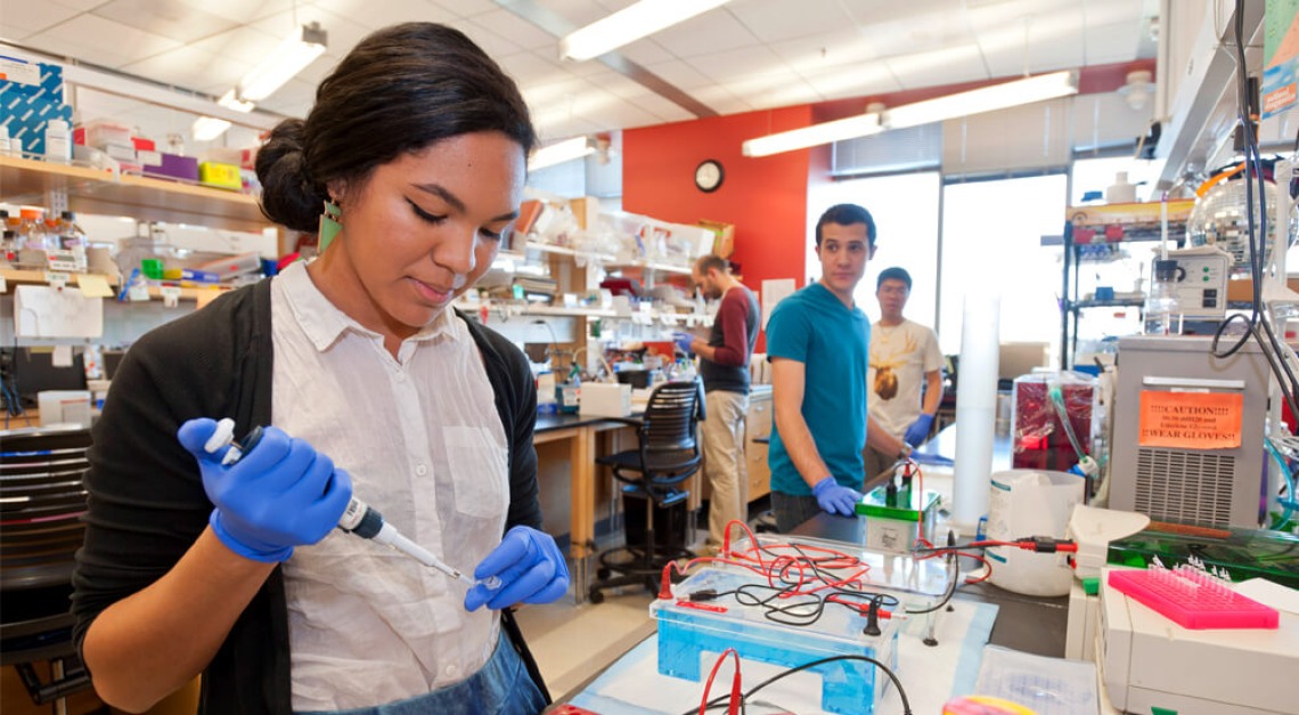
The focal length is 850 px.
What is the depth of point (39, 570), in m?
1.50
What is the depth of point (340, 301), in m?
0.85
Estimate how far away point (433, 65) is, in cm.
79.7
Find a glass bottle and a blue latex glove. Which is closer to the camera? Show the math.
Glass bottle: pixel (1165, 299), depth ≈ 135.6 cm
Blue latex glove: pixel (269, 493), depth ≈ 65.8 cm
Comparison: 65.8 < 135.6
Answer: blue latex glove
